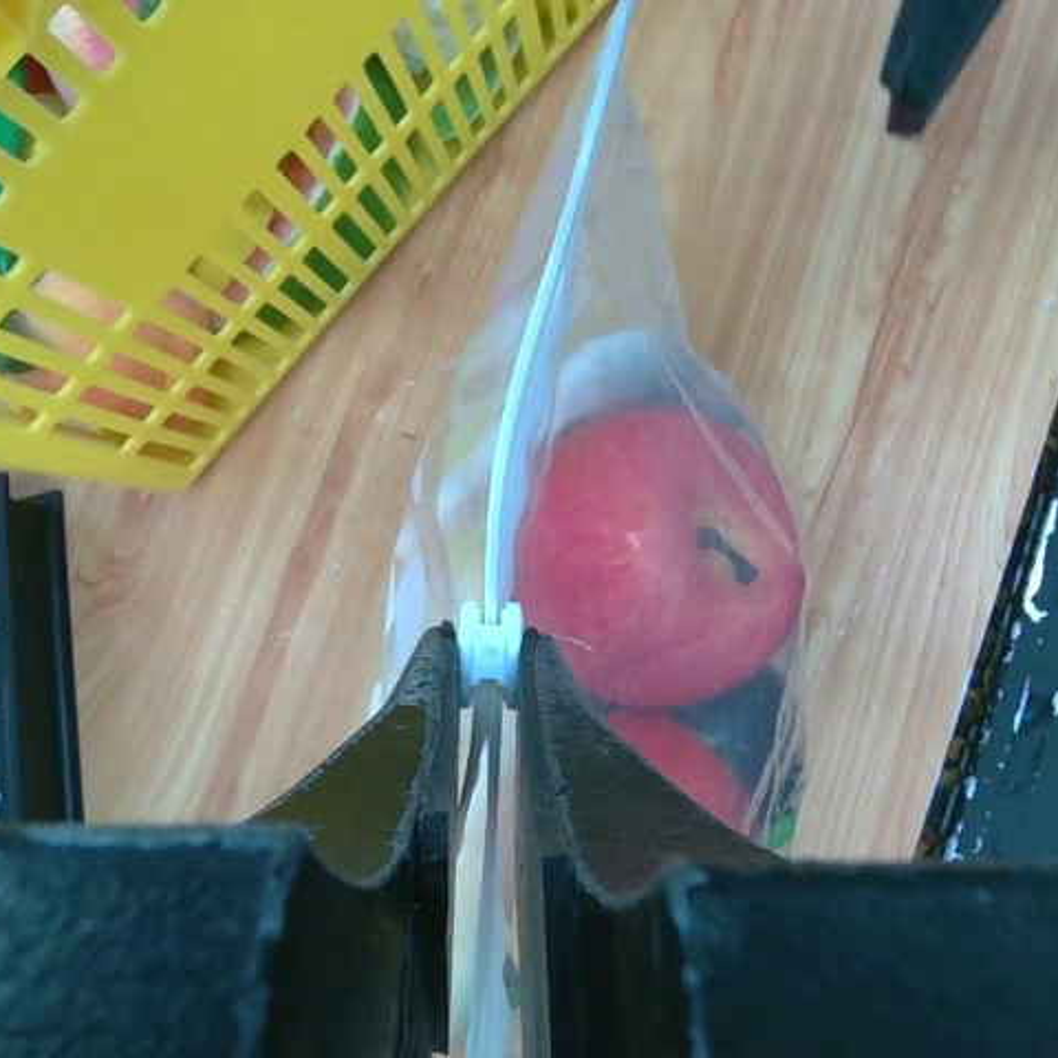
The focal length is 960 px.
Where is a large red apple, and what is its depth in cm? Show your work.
Position in the image: (657, 538)
Endpoints: (660, 411), (660, 706)
Apparent size = 706 - 411 = 295 px
Physical size ≈ 6.6 cm
Depth = focal length * physical size / apparent size = 960 * 6.6 / 295 = 21.5 cm
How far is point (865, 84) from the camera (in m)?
0.39
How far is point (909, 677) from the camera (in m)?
0.35
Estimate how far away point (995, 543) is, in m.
0.35
